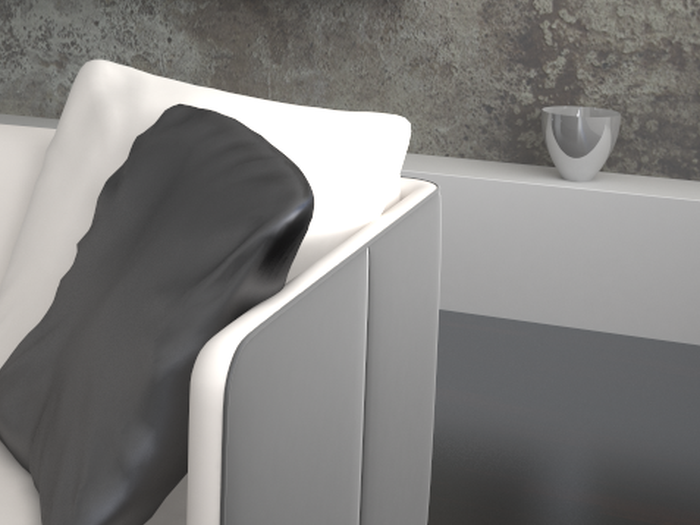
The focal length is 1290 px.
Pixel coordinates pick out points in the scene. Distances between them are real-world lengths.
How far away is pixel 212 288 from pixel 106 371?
182 millimetres

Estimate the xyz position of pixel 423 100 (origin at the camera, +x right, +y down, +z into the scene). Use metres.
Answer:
(0.22, -0.49, 3.86)

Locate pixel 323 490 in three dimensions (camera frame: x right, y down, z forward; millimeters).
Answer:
(-31, 260, 1540)

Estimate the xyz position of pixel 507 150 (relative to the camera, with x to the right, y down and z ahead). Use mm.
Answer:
(464, -332, 3812)

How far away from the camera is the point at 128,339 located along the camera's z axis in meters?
1.45

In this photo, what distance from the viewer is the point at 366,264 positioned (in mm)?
1636

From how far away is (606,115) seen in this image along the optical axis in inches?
143

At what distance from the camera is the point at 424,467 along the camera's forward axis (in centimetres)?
207

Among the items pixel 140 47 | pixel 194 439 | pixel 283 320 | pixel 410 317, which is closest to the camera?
pixel 194 439

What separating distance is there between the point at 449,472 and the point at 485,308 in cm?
109

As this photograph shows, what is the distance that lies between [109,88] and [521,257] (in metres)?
1.88

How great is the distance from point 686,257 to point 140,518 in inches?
91.5

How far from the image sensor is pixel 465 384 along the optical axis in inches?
122

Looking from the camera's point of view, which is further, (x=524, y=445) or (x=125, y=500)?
(x=524, y=445)

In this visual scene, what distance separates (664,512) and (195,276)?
1385mm

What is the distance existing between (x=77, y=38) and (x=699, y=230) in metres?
2.10

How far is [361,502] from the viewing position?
1735mm

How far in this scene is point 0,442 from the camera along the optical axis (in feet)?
5.62

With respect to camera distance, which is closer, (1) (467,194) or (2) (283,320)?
(2) (283,320)

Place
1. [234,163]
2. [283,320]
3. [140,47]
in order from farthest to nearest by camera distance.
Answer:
[140,47] → [234,163] → [283,320]

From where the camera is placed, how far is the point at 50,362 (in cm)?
163

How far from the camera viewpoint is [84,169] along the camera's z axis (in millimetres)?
1851
